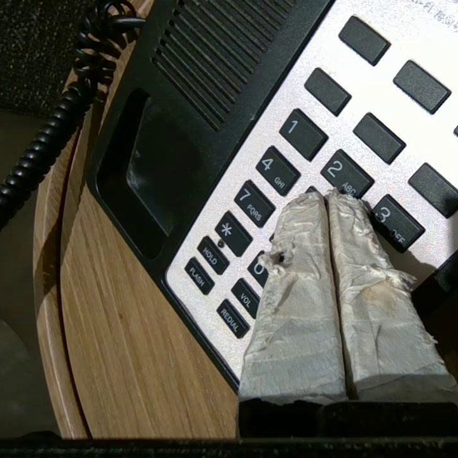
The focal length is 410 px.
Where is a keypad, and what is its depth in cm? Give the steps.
Location: (343, 173)
Edge pixels: (329, 160), (364, 193)
Apparent size = sqrt((364 - 329)^2 + (193 - 160)^2) = 48 px
Actual size: about 1.5 cm
Distance from the camera = focal length * actual size / apparent size = 410 * 1.5 / 48 = 12.8 cm
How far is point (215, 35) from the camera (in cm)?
14.2
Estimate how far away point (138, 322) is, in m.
0.232
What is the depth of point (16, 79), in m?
0.358
